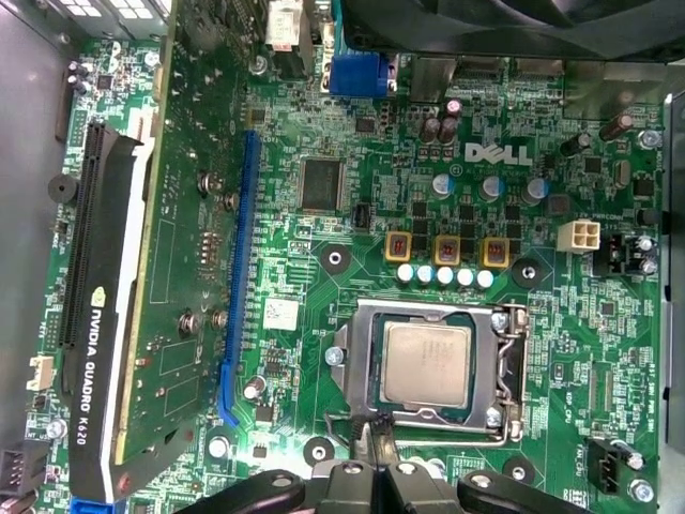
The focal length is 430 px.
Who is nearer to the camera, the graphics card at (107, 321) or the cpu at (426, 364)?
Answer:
the graphics card
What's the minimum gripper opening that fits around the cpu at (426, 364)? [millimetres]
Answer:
32mm
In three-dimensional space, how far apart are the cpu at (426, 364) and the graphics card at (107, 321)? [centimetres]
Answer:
10.7cm
